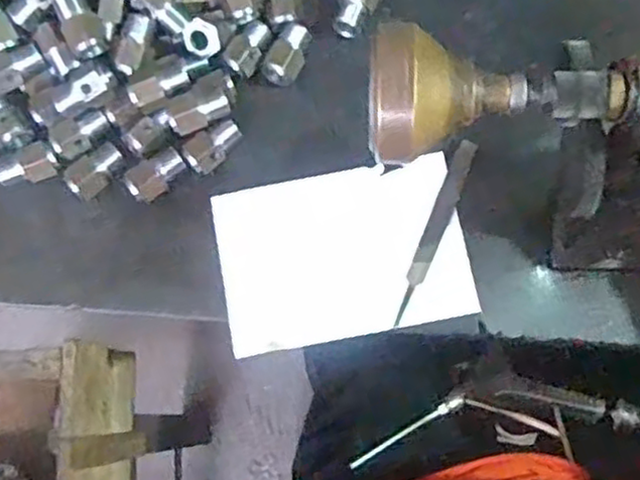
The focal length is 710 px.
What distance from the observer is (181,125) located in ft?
1.519

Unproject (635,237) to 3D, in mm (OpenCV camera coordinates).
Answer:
(204, -2, 456)

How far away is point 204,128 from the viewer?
0.469 m

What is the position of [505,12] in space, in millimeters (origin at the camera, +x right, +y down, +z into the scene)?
(139, -170, 531)

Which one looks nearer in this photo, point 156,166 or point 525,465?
point 156,166

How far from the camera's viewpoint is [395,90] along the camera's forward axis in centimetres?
29.5

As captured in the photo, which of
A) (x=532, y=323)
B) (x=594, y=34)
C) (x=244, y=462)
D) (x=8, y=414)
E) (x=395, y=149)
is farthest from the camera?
(x=244, y=462)

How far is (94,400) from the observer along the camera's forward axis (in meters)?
0.560

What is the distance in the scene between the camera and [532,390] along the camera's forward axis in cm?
57.9

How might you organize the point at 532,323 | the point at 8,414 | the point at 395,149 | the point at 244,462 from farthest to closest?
the point at 244,462, the point at 8,414, the point at 532,323, the point at 395,149

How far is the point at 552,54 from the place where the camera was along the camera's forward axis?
52.3cm

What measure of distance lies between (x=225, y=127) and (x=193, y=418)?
0.645m

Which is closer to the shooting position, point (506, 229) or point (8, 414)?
point (506, 229)

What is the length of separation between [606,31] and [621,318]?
20.9cm

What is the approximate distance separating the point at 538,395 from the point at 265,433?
0.551m

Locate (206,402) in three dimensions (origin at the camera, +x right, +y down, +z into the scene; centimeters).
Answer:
(-16.3, 23.3, 102.8)

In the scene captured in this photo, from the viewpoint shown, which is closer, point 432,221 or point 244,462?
point 432,221

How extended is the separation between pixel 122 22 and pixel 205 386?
25.90 inches

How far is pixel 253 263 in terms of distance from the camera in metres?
0.483

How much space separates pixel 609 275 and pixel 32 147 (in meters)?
0.388

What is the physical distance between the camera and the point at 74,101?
46.6 centimetres

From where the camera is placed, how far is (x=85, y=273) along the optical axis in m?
0.492

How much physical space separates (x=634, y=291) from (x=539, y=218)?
76 millimetres
